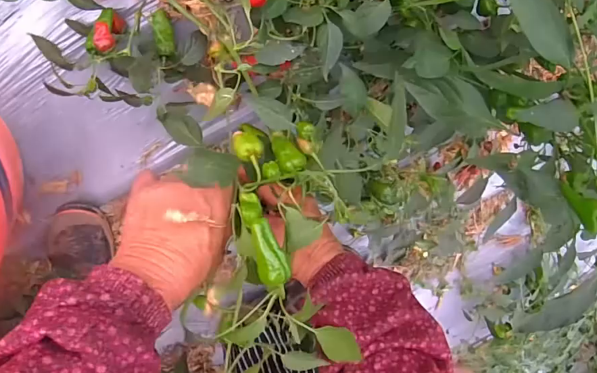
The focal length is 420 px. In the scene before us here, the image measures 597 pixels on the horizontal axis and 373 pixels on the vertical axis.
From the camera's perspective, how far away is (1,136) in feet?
1.28

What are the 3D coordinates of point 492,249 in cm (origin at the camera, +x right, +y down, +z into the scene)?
(38.2, 10.0, 74.5)

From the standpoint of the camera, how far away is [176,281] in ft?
0.85

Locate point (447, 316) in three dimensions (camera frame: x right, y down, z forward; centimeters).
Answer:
(30.8, 23.9, 77.4)

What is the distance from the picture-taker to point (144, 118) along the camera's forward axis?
47.6cm

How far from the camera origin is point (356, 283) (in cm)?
31.8

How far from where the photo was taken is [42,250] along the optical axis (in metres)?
0.51

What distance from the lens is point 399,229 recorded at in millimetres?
646

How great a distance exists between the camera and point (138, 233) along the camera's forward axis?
0.27 meters

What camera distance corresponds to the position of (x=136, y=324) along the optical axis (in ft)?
0.71

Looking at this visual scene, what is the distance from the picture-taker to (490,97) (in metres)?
0.42
